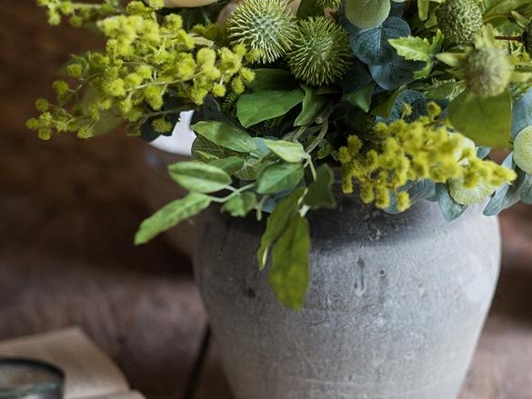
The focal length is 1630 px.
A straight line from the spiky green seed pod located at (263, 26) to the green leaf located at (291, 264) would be 156 mm long.
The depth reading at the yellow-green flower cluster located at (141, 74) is 964 mm.
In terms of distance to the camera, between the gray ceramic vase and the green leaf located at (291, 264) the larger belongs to the gray ceramic vase.
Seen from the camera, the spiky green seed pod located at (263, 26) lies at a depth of 987 mm.
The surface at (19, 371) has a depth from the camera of 1223 mm.
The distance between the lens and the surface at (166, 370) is 1281 mm.
